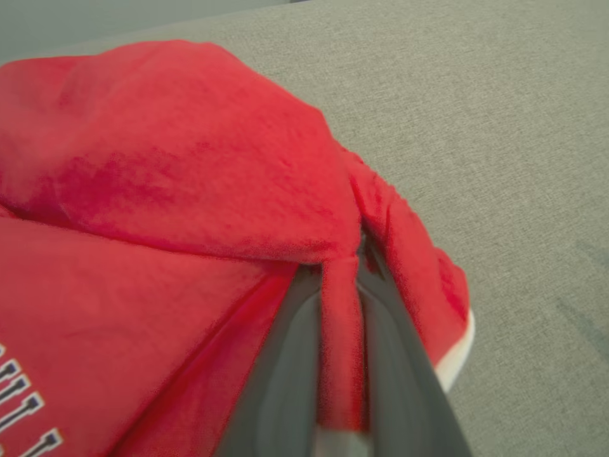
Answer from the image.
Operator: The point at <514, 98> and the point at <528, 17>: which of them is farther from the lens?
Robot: the point at <528, 17>
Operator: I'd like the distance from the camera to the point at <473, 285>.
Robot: 16.8 cm
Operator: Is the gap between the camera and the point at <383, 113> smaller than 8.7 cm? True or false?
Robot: false
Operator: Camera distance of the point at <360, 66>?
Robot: 21.3 cm
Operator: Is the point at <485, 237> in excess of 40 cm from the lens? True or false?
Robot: false
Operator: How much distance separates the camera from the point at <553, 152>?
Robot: 20.2 cm
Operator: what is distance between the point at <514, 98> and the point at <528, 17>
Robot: 11.1 cm
